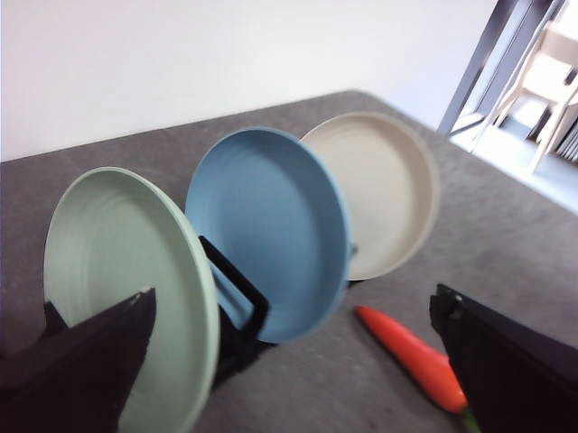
how far from the carrot at (428, 365) are the gripper tips right now
Roughly is fine.
34 cm.

how far till the fingertips are even with the green plate at (121, 239)
Roughly is fine.
18 cm.

Say whether the arm needs to shift left or right to align with the green plate at (121, 239).
Left.

